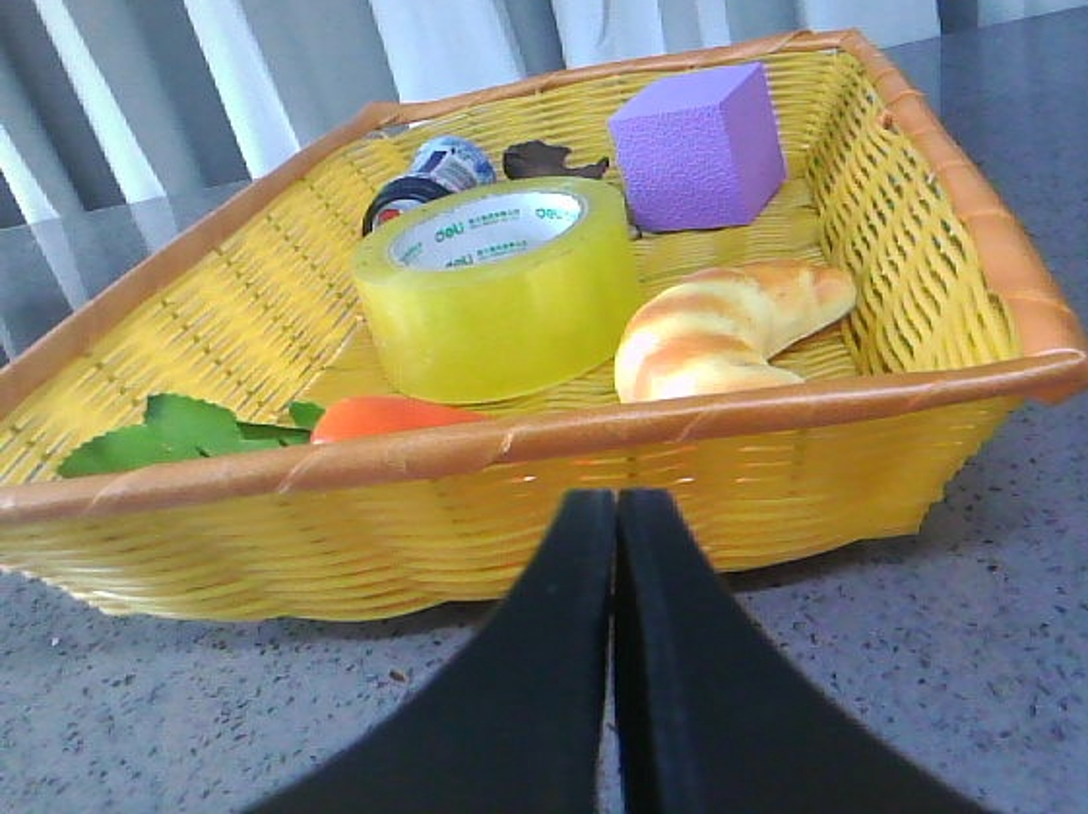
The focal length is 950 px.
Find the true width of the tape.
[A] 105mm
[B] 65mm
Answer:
A
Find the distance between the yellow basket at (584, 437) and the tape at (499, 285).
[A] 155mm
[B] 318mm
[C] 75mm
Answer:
A
